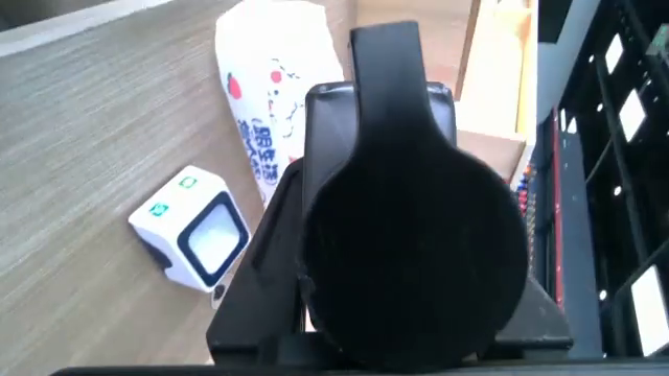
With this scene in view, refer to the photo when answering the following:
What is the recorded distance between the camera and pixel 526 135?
31.04 inches

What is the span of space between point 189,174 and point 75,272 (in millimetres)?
139

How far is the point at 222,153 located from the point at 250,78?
0.116m

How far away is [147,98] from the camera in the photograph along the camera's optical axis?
1.098ft

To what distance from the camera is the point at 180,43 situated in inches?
13.87

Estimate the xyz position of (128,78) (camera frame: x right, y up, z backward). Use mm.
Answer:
(-189, 98, -311)

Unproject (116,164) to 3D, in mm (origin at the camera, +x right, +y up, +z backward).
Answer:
(-207, 20, -322)

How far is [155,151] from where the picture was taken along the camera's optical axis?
35.7 centimetres

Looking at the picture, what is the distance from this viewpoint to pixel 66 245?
0.298m

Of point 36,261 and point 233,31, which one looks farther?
point 233,31

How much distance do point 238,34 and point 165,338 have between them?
39.1 centimetres

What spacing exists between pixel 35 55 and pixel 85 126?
0.061 m

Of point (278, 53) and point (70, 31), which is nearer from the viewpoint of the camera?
point (70, 31)

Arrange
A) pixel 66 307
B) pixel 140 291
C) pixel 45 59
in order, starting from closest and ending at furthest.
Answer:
pixel 45 59 → pixel 66 307 → pixel 140 291

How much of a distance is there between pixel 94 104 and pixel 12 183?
85mm

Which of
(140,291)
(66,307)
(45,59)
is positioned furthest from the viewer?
(140,291)

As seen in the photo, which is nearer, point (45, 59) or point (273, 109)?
point (45, 59)

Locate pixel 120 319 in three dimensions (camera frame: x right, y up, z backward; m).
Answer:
(-0.235, -0.147, -0.371)

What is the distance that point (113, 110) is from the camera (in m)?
0.306

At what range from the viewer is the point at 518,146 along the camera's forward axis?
0.780 metres

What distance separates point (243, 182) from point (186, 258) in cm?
18.0

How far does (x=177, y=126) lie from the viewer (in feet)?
1.237

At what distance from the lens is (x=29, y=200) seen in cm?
26.4
